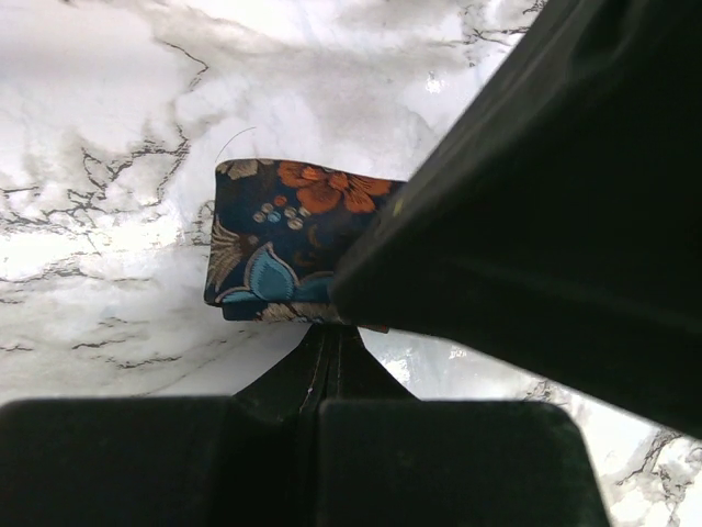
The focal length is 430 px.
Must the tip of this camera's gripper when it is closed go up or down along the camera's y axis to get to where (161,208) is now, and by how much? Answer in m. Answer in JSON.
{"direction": "up", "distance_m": 0.038}

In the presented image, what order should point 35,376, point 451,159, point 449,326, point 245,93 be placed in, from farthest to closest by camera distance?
point 245,93
point 35,376
point 449,326
point 451,159

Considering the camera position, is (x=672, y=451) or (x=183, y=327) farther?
(x=672, y=451)

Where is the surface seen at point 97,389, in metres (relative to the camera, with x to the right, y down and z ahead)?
(-0.077, 0.036, 0.127)

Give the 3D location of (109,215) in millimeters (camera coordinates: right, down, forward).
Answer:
(-75, -16, 130)

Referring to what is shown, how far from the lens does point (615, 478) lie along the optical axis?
0.669ft

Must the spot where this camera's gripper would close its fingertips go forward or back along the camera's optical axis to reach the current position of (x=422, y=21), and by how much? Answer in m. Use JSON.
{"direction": "forward", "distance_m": 0.025}

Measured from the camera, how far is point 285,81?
15.2 cm

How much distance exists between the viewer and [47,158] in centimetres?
12.5

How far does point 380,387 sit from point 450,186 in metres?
0.042

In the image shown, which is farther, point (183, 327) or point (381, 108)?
point (381, 108)

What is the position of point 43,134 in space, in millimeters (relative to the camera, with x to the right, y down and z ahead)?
(-91, -39, 125)

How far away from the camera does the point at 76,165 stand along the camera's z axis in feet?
0.419

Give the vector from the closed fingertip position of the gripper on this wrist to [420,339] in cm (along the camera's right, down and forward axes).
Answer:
(3.3, 0.9, 1.9)

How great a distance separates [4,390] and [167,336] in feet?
0.144

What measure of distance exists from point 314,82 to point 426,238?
0.108 m

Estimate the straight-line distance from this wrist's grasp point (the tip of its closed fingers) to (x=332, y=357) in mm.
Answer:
48

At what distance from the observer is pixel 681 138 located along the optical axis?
43 mm

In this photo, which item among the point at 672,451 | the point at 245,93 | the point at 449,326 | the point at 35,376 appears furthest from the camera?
the point at 672,451

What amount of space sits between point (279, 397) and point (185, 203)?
0.086 meters

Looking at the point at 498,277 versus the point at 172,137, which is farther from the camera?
the point at 172,137

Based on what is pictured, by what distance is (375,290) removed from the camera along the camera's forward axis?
0.294 feet

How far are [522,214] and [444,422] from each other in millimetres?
38

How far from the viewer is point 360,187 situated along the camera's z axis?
116 millimetres

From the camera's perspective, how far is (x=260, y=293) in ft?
0.347

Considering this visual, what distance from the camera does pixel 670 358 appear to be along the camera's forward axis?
65 millimetres
